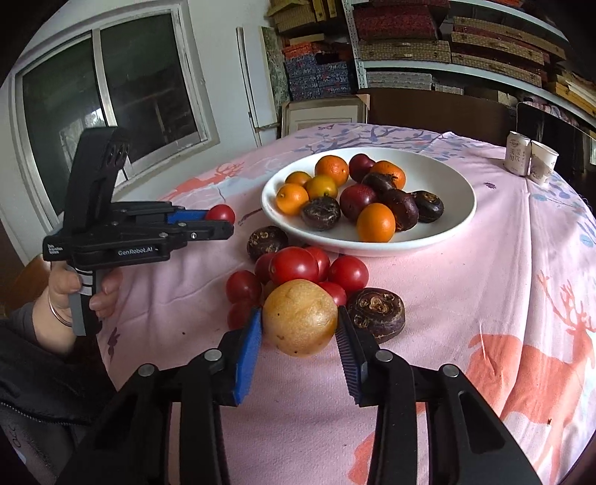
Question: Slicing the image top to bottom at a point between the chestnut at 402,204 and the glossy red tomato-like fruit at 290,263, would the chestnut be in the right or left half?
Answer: Right

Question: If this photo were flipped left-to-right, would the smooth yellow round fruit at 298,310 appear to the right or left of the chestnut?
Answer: Right

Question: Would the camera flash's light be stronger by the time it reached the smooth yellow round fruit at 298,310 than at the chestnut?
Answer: Yes

